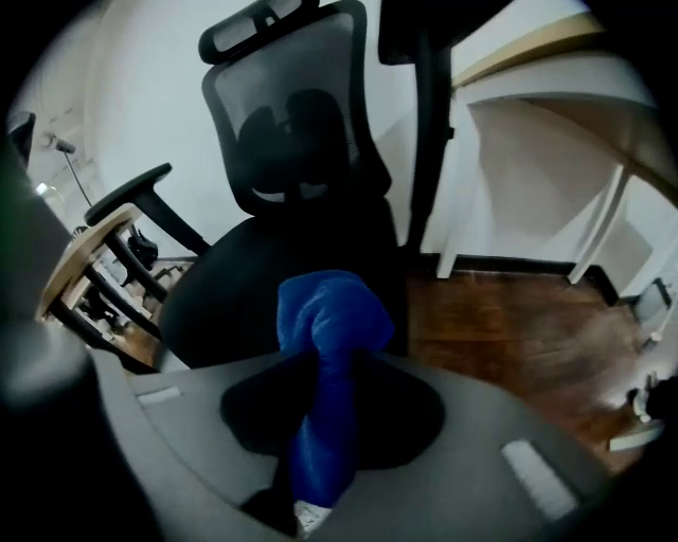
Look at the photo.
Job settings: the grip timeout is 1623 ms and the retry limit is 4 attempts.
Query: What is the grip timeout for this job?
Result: The grip timeout is 1623 ms.
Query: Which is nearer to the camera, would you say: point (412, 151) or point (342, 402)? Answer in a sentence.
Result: It looks like point (342, 402) is nearer.
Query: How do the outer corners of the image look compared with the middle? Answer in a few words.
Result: Dark, with heavy black vignetting
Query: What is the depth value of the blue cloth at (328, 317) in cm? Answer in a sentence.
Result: It's 10.4 cm away.
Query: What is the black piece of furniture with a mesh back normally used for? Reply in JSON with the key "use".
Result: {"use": "sitting on, usually at a desk"}
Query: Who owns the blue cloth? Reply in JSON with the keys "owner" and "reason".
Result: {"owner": null, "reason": "The photo can't show who owns it."}
